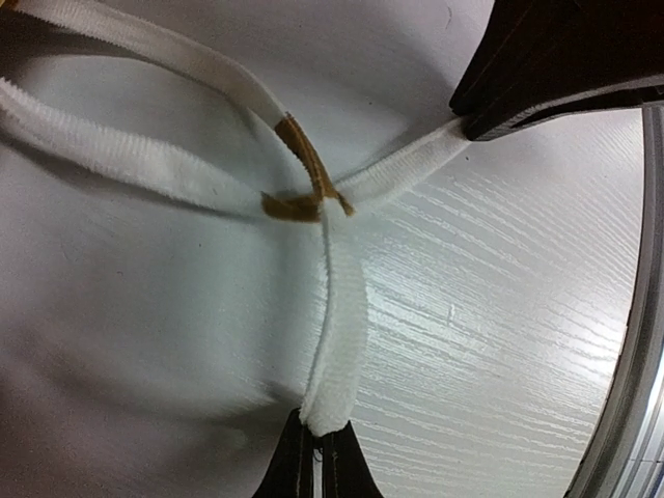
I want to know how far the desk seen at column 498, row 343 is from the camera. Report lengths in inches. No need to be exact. 4
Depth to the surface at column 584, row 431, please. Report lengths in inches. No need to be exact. 5
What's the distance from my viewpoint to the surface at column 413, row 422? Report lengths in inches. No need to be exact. 4
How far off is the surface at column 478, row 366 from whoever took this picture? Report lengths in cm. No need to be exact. 11
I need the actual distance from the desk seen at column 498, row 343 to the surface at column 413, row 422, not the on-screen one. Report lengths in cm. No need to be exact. 4
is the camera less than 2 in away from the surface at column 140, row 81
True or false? false
